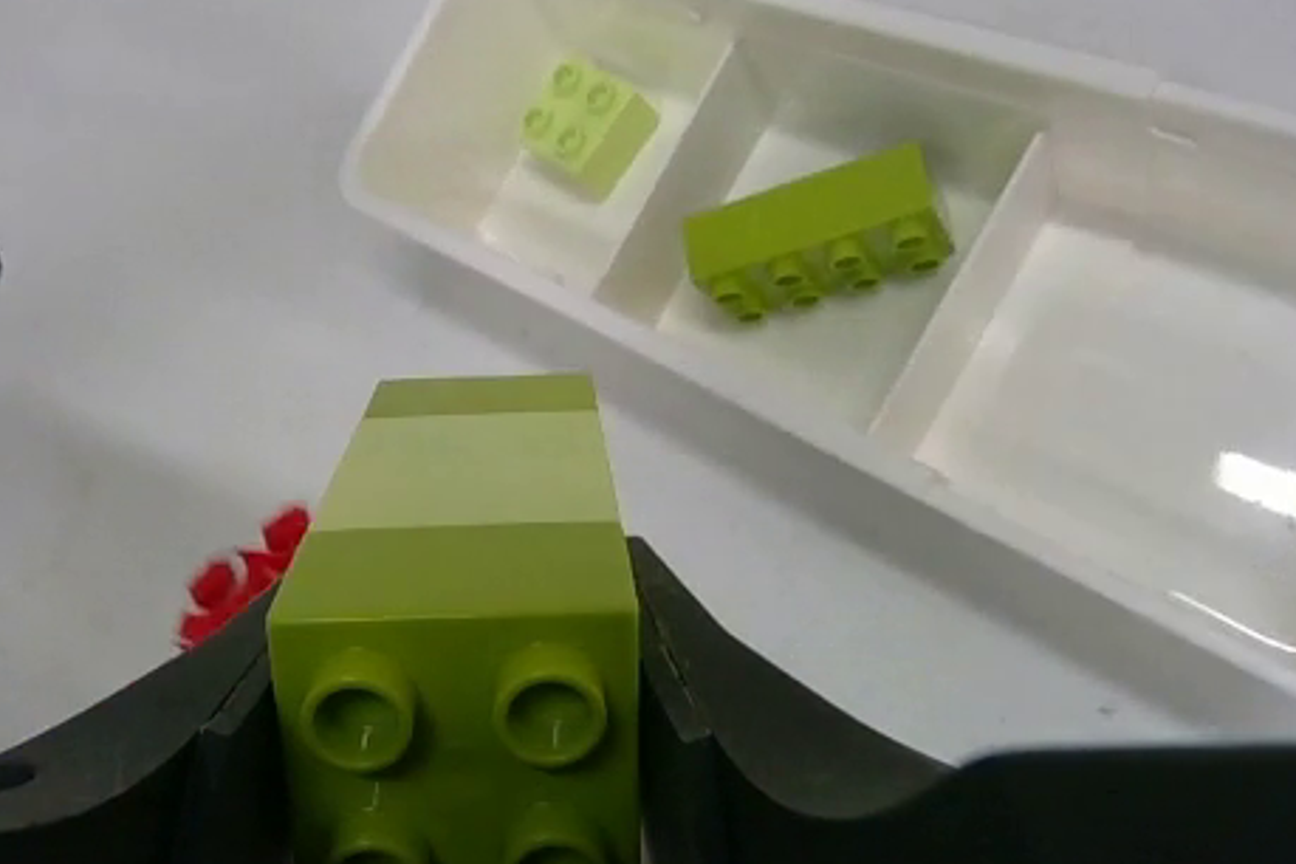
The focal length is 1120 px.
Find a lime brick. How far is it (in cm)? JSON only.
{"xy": [464, 707], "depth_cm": 9.5}
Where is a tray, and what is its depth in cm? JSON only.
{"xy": [1142, 340], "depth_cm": 26.7}
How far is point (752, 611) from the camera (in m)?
0.30
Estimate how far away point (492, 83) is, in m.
0.36
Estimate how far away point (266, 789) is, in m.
0.09
